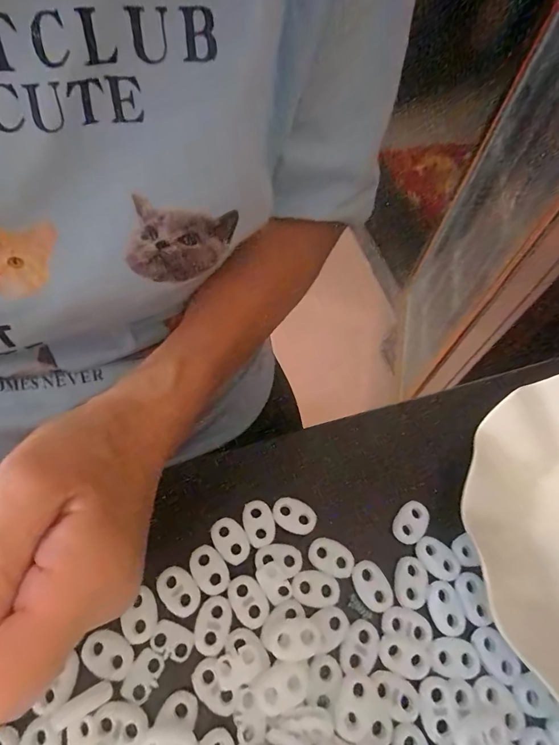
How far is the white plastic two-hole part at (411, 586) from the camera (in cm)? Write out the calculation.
Edge pixels: (411, 556), (411, 609)
Physical span ~ 2.5 cm
Span in the image = 609 - 556 = 53 px
Focal length ~ 400 px
Depth = focal length * physical span / span in the image = 400 * 2.5 / 53 = 18.9 cm
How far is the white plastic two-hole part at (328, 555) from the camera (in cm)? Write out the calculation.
Edge pixels: (309, 546), (353, 567)
Physical span ~ 2.4 cm
Span in the image = sqrt((353 - 309)**2 + (567 - 546)**2) = 49 px
Depth = focal length * physical span / span in the image = 400 * 2.4 / 49 = 19.6 cm
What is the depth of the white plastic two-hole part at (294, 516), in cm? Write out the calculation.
Edge pixels: (273, 516), (317, 516)
Physical span ~ 2.2 cm
Span in the image = 317 - 273 = 44 px
Depth = focal length * physical span / span in the image = 400 * 2.2 / 44 = 20.0 cm
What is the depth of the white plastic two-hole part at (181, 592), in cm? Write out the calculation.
Edge pixels: (164, 570), (193, 613)
Physical span ~ 2.4 cm
Span in the image = sqrt((193 - 164)**2 + (613 - 570)**2) = 52 px
Depth = focal length * physical span / span in the image = 400 * 2.4 / 52 = 18.5 cm
